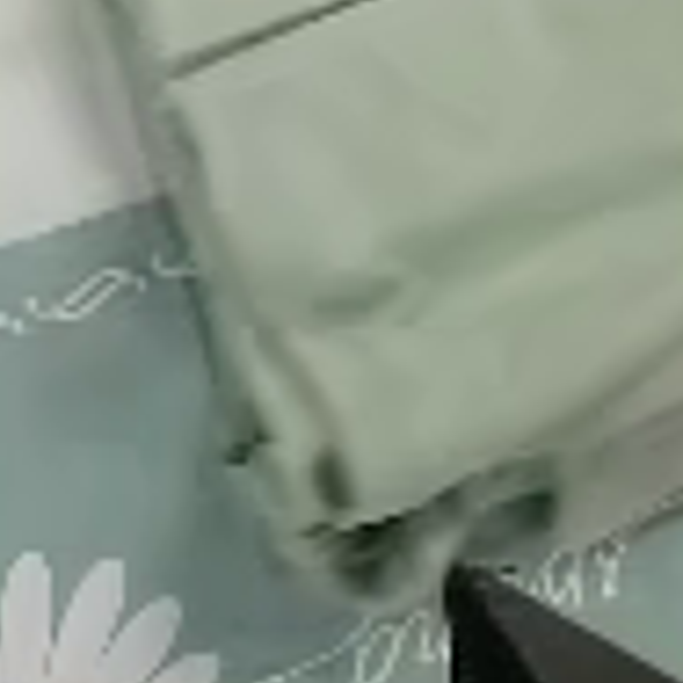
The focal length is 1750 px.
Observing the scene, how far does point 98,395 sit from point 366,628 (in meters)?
0.099

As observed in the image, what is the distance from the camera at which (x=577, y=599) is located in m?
0.500

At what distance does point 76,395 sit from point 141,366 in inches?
0.74

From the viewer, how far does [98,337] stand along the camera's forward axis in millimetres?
434

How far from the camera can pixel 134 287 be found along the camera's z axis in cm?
43.8

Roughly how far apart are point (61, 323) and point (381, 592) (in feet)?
0.376

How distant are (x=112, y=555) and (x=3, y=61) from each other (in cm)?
12.6

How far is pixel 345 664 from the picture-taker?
0.467 metres

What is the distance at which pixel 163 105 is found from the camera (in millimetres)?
432

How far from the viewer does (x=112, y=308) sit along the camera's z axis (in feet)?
1.429

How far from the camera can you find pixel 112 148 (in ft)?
1.425

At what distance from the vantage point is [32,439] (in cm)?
42.7

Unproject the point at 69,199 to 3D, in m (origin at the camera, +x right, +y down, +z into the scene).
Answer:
(-0.067, -0.035, 0.430)

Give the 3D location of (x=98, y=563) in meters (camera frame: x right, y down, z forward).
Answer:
(-0.061, 0.056, 0.435)

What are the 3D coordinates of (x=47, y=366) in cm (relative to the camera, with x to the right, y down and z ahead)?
(-7.3, 0.6, 42.8)

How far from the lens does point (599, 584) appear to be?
50.3 cm
